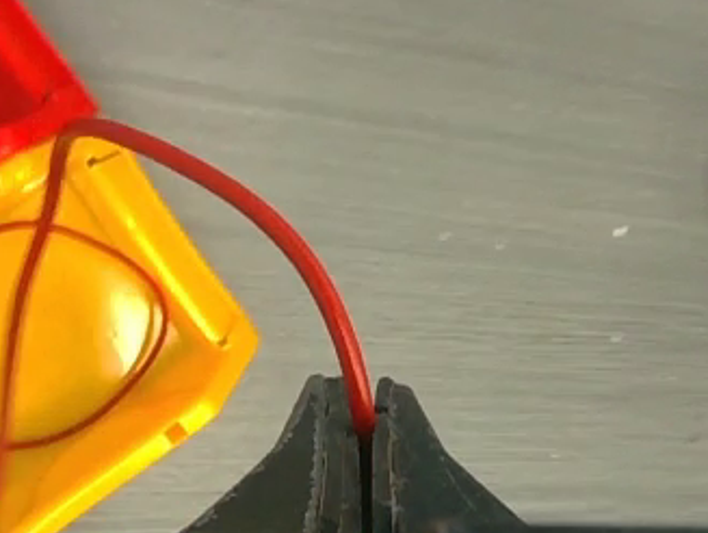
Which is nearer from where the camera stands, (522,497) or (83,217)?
(83,217)

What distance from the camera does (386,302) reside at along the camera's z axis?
17.32 inches

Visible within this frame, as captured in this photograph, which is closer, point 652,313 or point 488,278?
point 488,278

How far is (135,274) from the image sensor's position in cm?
38.8

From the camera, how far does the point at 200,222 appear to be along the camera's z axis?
15.97 inches

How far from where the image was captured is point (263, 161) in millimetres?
416

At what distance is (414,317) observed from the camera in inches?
17.54

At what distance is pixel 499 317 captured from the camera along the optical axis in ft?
1.519

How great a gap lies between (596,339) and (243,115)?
0.236 meters

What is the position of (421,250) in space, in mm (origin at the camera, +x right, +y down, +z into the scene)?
(35, -8, 446)

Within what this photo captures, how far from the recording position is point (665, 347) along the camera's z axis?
1.654 feet

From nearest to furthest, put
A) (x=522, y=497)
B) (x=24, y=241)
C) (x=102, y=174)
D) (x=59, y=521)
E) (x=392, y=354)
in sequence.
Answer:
(x=59, y=521), (x=102, y=174), (x=24, y=241), (x=392, y=354), (x=522, y=497)

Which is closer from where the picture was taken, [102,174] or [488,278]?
[102,174]

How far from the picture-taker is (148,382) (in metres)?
0.385

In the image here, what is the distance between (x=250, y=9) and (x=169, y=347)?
0.165m

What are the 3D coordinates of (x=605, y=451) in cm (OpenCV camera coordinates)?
(14.7, 10.9, 49.0)

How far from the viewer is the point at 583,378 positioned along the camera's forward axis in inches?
19.05

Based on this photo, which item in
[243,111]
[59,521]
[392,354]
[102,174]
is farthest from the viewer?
[392,354]

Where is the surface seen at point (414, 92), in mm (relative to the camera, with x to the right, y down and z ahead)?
(32, -90, 443)

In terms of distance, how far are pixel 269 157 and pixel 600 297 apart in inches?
8.22

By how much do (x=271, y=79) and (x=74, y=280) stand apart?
13.3 centimetres

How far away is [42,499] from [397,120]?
0.245 meters

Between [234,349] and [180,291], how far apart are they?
0.034 m
